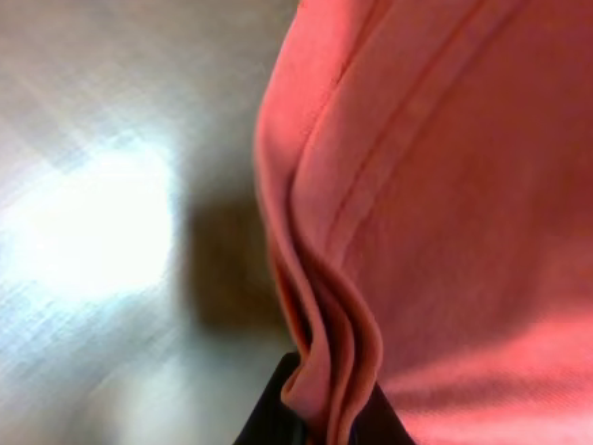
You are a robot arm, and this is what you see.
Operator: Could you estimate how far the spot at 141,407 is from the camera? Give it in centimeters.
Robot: 11 cm
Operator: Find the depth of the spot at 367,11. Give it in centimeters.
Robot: 9 cm
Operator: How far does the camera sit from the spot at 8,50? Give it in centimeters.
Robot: 8 cm
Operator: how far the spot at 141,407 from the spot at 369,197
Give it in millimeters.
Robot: 73 mm
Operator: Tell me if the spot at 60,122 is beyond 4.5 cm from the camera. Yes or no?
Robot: yes
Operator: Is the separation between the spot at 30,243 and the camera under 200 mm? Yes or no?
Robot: yes
